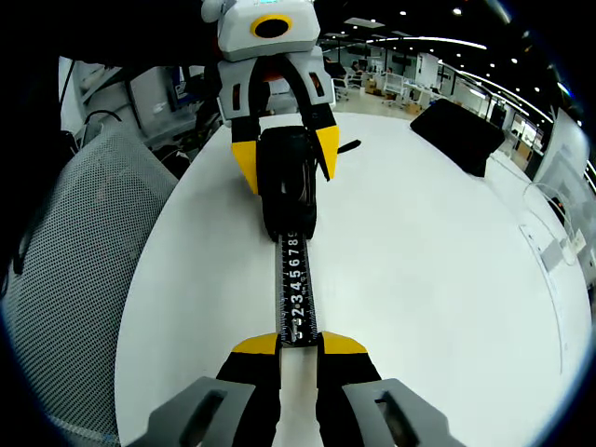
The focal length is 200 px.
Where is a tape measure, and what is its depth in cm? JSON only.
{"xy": [299, 331], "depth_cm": 11.7}
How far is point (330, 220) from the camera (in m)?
0.195
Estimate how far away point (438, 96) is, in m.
2.467
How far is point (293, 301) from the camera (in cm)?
13.2
